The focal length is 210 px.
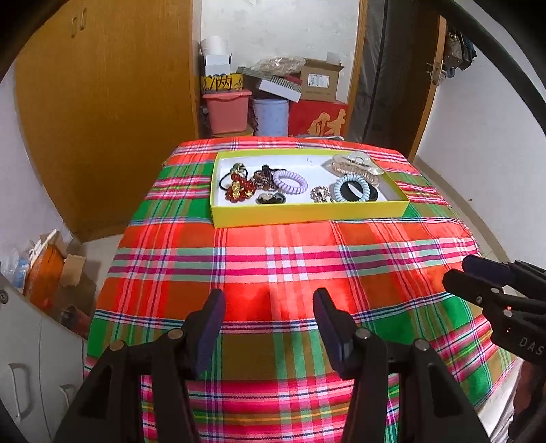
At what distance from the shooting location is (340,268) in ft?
0.72

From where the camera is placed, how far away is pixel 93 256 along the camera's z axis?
2.557ft

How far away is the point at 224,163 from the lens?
0.34 meters

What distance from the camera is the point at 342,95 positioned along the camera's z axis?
3.663ft

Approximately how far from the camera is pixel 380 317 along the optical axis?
0.18 metres

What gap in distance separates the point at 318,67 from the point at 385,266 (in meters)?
1.14

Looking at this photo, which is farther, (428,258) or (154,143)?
(154,143)

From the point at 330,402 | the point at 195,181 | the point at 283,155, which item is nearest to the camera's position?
the point at 330,402

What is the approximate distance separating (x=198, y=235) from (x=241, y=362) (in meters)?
0.15

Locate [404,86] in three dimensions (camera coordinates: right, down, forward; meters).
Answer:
(1.276, -1.457, 1.297)

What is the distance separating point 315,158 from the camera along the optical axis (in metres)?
0.36

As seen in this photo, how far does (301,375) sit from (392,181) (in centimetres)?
31.2

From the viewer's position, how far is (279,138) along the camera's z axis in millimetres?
450

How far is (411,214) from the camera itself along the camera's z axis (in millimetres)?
292

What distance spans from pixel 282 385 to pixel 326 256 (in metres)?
0.14

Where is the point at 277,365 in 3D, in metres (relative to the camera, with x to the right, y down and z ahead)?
(0.005, 0.104, 0.149)

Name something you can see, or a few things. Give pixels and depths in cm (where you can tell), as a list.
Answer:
- plaid cloth [290,266]: 21.7 cm
- light blue coil tie [351,189]
- small brooch [320,194]: 29.9 cm
- dark clip [270,198]: 26.5 cm
- purple coil tie [290,181]
- yellow tray [307,211]: 24.8 cm

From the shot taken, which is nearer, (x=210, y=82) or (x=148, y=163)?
(x=148, y=163)
